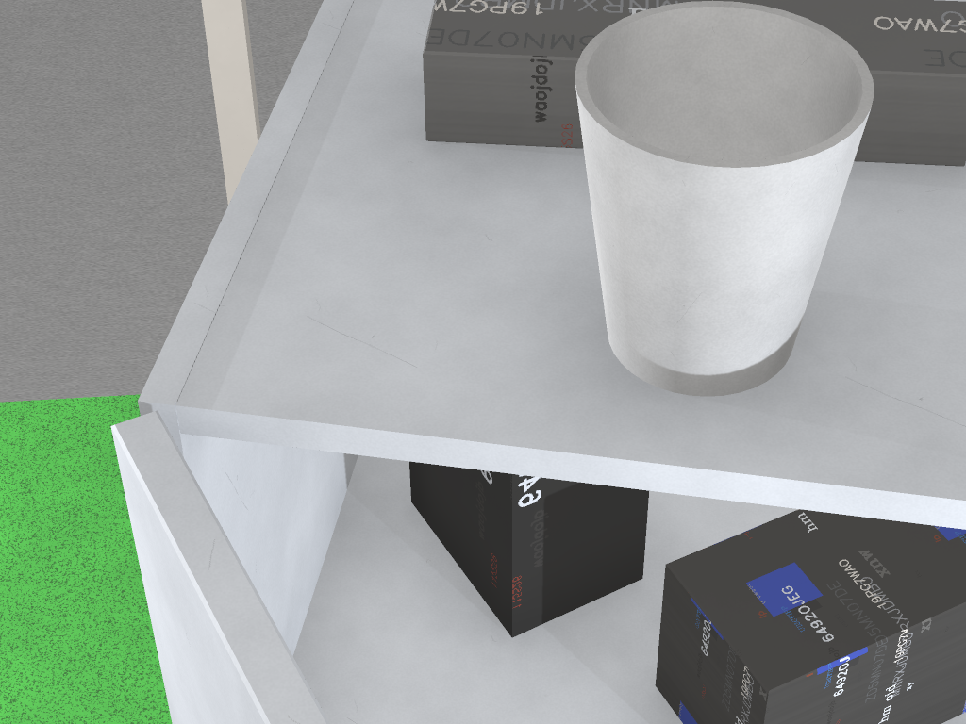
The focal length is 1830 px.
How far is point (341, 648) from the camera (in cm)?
71.2
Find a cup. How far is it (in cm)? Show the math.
Location: (715, 225)
Edge pixels: (583, 154), (829, 234)
Apparent size = √((829 - 583)² + (234 - 154)²) = 259 px
Real size ≈ 7.0 cm
Distance from the camera = focal length · real size / apparent size = 1830 · 7.0 / 259 = 49.5 cm
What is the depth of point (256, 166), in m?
0.609
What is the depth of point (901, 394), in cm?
52.5
